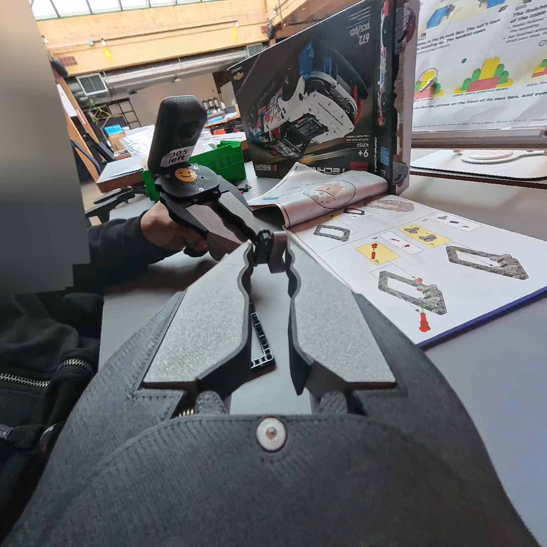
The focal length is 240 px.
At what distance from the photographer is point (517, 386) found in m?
0.154

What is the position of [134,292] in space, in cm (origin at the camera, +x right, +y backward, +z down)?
(-19.9, -34.2, 2.6)

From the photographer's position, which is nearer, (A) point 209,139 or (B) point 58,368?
(B) point 58,368

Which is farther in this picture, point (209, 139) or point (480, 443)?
point (209, 139)

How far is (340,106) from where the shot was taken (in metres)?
0.426

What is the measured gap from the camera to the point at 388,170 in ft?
1.285

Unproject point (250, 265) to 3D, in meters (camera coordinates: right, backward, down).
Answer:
(-0.012, -0.117, -0.004)

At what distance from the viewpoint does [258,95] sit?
1.814 ft

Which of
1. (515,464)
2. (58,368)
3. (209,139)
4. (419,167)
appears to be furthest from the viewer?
(209,139)

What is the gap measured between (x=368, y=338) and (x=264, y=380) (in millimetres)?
137

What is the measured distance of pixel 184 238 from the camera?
0.321 metres

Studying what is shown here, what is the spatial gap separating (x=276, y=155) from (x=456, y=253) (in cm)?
49.6

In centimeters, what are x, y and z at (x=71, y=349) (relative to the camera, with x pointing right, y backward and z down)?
(-21.5, -25.6, 8.0)

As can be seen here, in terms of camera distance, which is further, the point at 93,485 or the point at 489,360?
the point at 489,360

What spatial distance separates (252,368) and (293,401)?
0.041m

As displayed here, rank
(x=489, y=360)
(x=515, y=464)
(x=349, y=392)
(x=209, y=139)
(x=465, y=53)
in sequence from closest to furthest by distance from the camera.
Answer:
(x=349, y=392) → (x=515, y=464) → (x=489, y=360) → (x=465, y=53) → (x=209, y=139)

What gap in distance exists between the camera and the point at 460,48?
1.217ft

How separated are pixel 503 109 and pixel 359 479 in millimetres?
496

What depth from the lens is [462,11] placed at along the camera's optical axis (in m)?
0.367

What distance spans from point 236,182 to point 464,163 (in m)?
0.548

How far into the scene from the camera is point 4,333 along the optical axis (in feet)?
0.806

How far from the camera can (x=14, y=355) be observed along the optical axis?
23.9 centimetres
